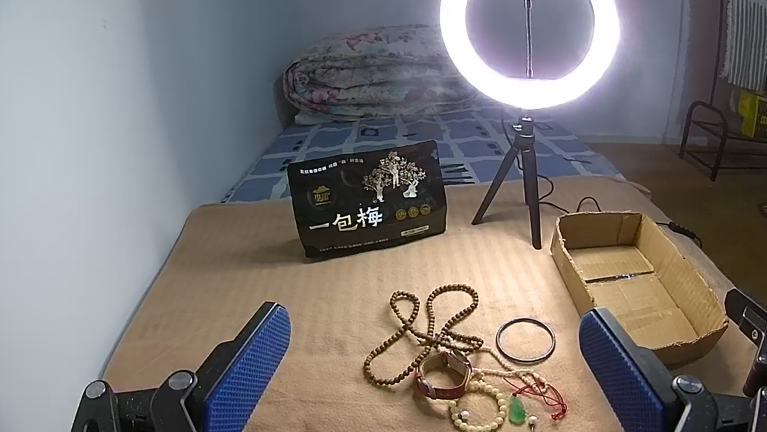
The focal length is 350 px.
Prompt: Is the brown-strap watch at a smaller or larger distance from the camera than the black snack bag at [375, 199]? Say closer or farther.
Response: closer

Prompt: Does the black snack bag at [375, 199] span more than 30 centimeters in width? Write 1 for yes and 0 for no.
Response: 0

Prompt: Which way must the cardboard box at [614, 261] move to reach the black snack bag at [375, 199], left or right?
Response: left

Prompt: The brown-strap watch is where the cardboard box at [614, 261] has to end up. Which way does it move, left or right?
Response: left

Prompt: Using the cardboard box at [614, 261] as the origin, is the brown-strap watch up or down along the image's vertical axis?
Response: down

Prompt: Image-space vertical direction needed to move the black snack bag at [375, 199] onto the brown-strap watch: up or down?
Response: down

